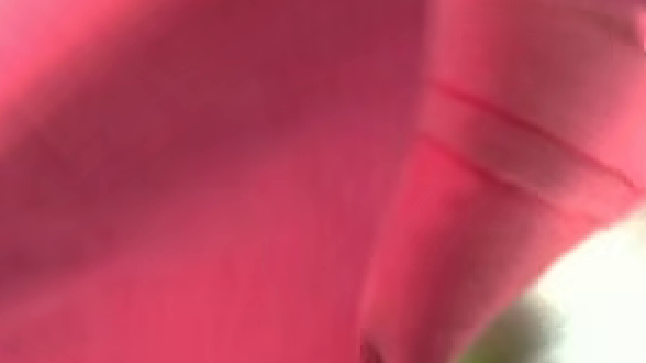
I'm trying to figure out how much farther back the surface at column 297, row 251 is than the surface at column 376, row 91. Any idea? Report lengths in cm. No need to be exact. Approximately 3 cm.
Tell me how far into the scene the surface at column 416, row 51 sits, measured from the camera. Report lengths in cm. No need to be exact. Approximately 18 cm.
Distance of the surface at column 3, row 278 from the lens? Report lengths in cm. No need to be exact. Approximately 23 cm.
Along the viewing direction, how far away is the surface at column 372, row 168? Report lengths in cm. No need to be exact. Approximately 20 cm.
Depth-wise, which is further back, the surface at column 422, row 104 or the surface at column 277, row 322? The surface at column 277, row 322.
